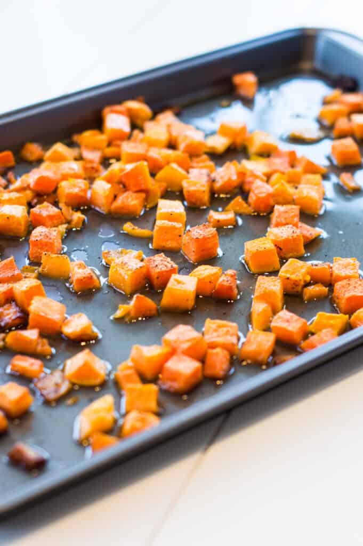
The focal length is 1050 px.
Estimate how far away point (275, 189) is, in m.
0.60
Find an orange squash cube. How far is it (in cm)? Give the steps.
Pixel: (185, 342)
Opposite edges: (166, 333), (206, 350)
Span in the image = sqrt((206 - 166)**2 + (350 - 333)**2) = 43 px
Physical span ~ 2.0 cm
Distance from the camera = focal length * physical span / span in the image = 1050 * 2.0 / 43 = 48.8 cm
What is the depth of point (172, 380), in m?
0.48
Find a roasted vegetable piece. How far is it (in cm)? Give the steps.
Pixel: (95, 417)
Opposite edges: (77, 436), (113, 400)
Span in the image = sqrt((113 - 77)**2 + (436 - 400)**2) = 51 px
Physical span ~ 2.3 cm
Distance from the camera = focal length * physical span / span in the image = 1050 * 2.3 / 51 = 47.4 cm
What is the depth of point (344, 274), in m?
0.54
